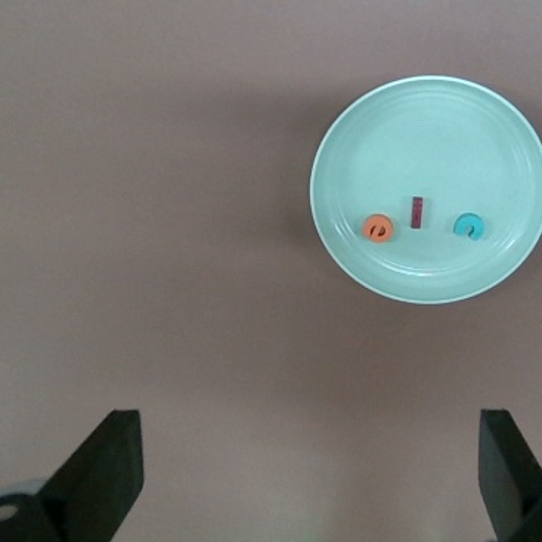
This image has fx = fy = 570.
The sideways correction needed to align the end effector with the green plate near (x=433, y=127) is 80 mm right.
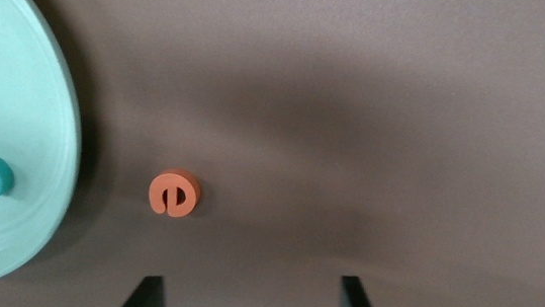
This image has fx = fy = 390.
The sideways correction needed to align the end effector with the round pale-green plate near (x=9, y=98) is 126 mm left.
